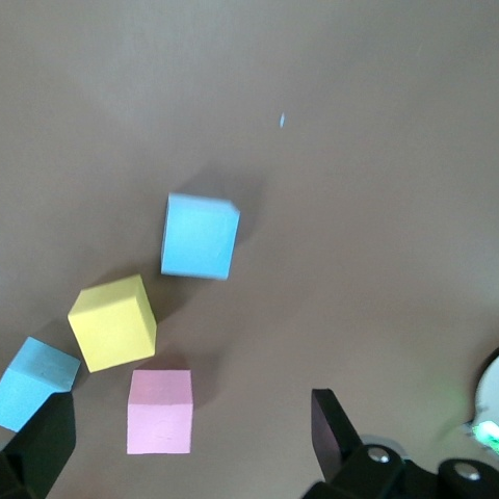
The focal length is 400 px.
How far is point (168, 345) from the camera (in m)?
0.437
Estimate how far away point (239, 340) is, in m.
0.445
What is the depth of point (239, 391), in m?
0.464
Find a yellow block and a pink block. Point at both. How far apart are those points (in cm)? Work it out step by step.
Yellow block: pixel (111, 319), depth ≈ 35.6 cm
Pink block: pixel (160, 405), depth ≈ 38.3 cm
Difference across the image ≈ 9.6 cm
Depth difference = 38.3 - 35.6 = 2.7 cm
Straight-line distance = sqrt(difference across the image^2 + depth difference^2) = sqrt(9.6^2 + 2.7^2) = 10.0 cm
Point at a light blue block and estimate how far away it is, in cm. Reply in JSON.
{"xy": [41, 371], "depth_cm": 37.6}
